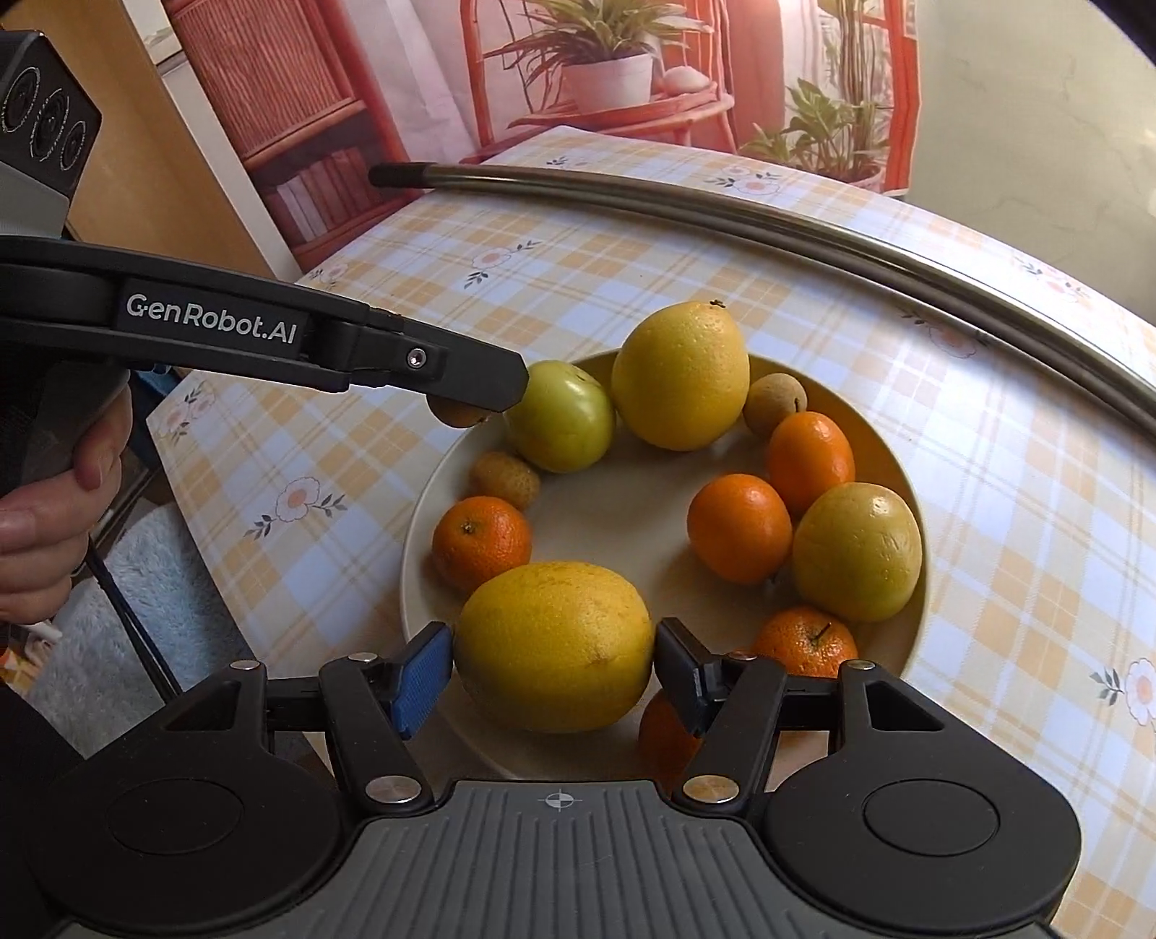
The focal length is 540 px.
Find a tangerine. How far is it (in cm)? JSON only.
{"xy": [483, 539], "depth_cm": 19.4}
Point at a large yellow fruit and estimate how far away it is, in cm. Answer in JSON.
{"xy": [551, 640], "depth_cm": 12.0}
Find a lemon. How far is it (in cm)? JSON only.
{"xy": [857, 552], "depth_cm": 14.9}
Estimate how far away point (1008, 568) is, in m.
0.167
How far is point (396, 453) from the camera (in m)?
0.280
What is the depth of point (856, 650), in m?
0.151
